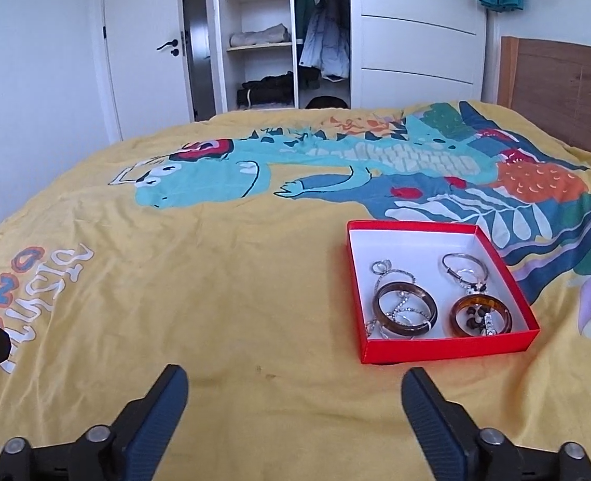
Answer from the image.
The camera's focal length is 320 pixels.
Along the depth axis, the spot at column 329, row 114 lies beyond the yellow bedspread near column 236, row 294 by 84cm.
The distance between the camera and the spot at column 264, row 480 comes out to 19cm.
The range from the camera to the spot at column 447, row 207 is 52cm.
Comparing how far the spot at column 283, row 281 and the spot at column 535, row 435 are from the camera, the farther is the spot at column 283, row 281.
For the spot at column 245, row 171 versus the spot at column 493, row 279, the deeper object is the spot at column 245, row 171.
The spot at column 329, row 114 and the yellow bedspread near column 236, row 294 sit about 104cm from each other.
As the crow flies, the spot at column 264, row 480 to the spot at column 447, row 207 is 50cm.
